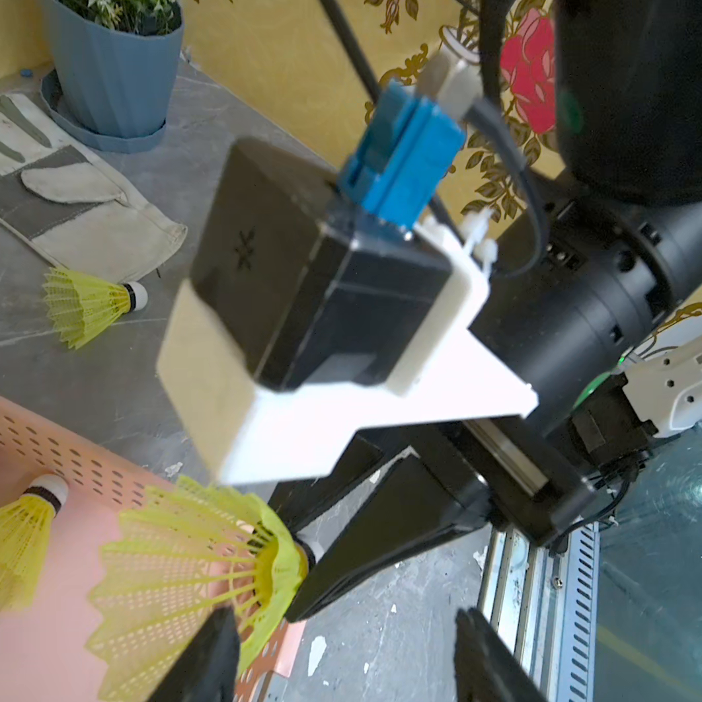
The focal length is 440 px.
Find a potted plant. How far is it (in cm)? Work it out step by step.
Location: (113, 37)
Edge pixels: (56, 74), (176, 74)
Apparent span = 176 − 56 = 120 px
Physical span ≈ 12.2 cm
Distance from the camera = focal length × physical span / apparent span = 440 × 12.2 / 120 = 44.7 cm
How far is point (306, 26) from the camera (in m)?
0.63
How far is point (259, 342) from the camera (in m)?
0.06
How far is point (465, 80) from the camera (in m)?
0.07
